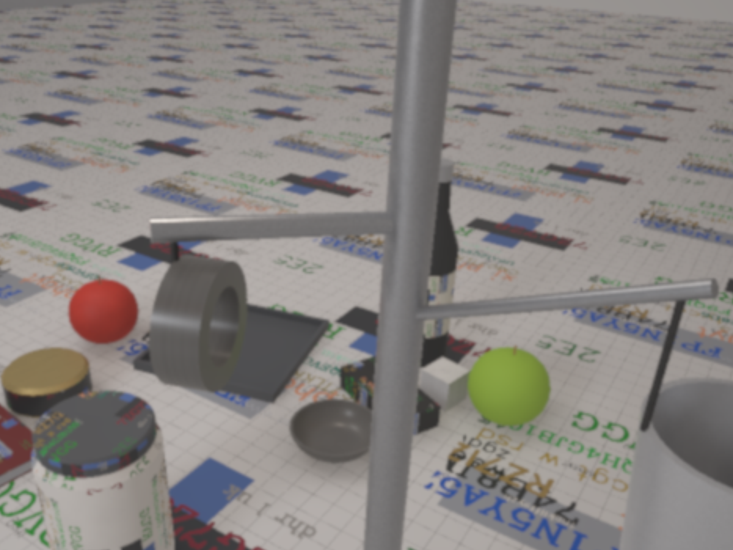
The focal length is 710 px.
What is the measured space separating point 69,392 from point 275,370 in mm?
215

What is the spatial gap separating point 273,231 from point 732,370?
74.2 centimetres

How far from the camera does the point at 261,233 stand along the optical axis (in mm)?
268

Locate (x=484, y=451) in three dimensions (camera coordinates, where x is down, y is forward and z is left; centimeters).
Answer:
(16.9, 68.2, -11.2)

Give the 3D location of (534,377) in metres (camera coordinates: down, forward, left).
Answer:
(0.099, 0.686, -0.160)

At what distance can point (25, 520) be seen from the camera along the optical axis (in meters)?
0.568

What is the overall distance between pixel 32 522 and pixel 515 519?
40.4 centimetres

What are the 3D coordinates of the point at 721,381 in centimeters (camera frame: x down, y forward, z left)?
(4.0, 27.6, -13.5)

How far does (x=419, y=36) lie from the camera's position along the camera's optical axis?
0.823 feet

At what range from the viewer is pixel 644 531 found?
25.3 centimetres

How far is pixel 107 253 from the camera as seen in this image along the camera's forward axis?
1.042m

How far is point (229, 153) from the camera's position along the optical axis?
5.013 ft

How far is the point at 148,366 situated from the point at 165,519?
28.2cm

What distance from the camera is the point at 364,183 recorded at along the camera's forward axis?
4.552 ft

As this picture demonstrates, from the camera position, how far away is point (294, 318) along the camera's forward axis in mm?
882

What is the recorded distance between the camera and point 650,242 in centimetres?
117.9
